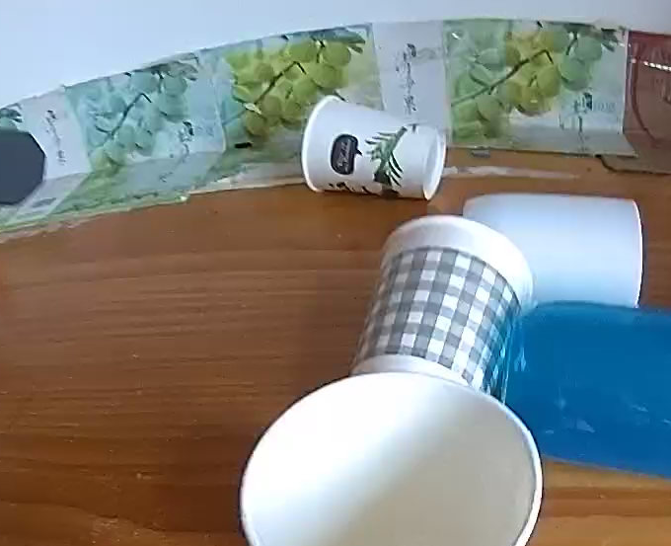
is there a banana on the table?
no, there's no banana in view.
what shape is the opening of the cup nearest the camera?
it's round.
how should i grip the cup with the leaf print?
hold it gently around its sides so the thin wall doesn't get crushed.
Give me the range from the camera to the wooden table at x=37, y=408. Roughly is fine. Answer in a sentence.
From the lens, the wooden table at x=37, y=408 is about 30 cm away.
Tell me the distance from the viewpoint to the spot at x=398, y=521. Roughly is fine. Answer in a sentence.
The spot at x=398, y=521 lies at roughly 18 cm from the camera.
